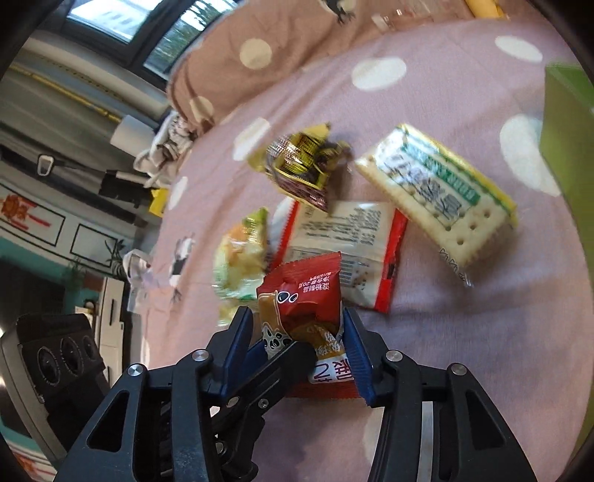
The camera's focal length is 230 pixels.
Is the camera closer to the spot at x=346, y=150 than to the spot at x=419, y=201? Write 1 for yes and 0 for no.
0

Give a pixel on a brown spotted pillow, and its distance along the optical axis in centimeters.
x=230, y=63, 33.1 cm

